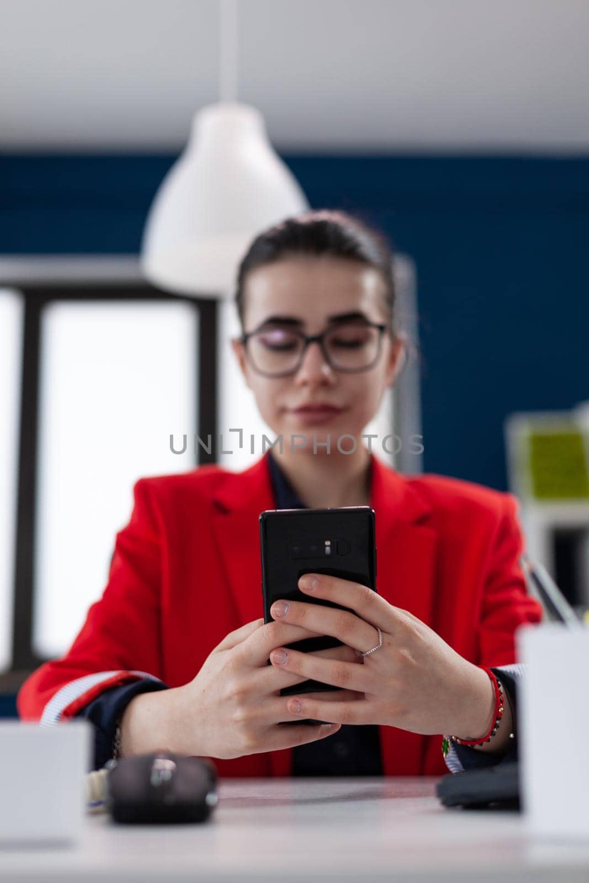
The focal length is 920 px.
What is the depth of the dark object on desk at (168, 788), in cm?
48.8
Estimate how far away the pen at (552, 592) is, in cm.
75.7
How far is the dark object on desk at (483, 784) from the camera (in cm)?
54.4
